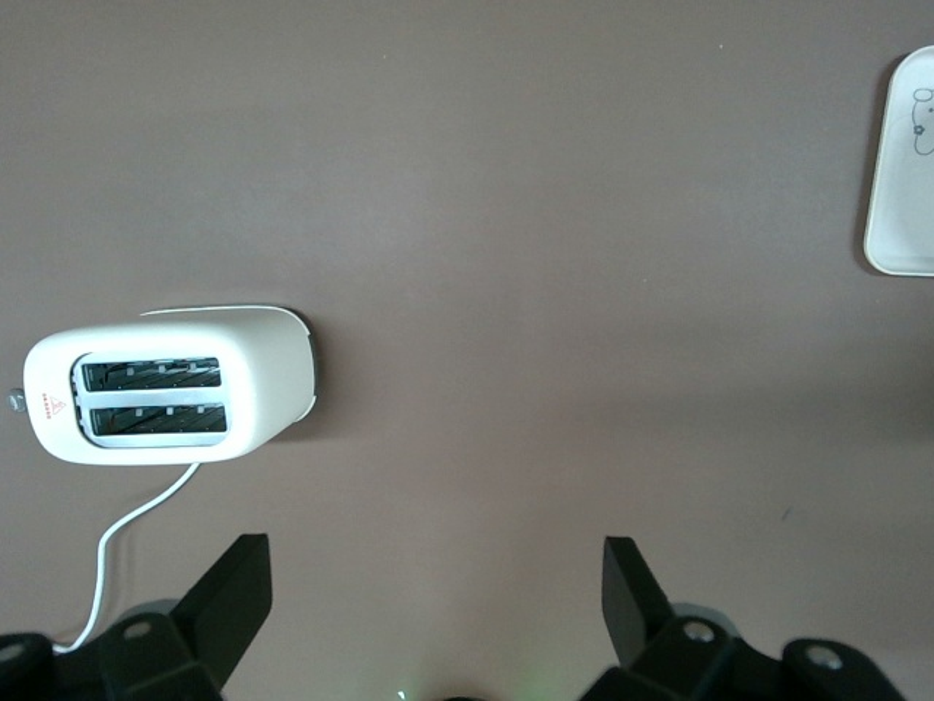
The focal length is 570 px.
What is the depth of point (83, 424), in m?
0.522
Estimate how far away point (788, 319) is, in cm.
60.9
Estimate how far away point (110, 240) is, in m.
0.640
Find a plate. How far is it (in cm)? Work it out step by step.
Pixel: (899, 225)
Endpoints: (898, 64), (898, 275)
Size in pixels = 275 − 64 = 211 px
Physical size ≈ 20.8 cm
Depth = focal length × physical size / size in pixels = 570 × 20.8 / 211 = 56.2 cm
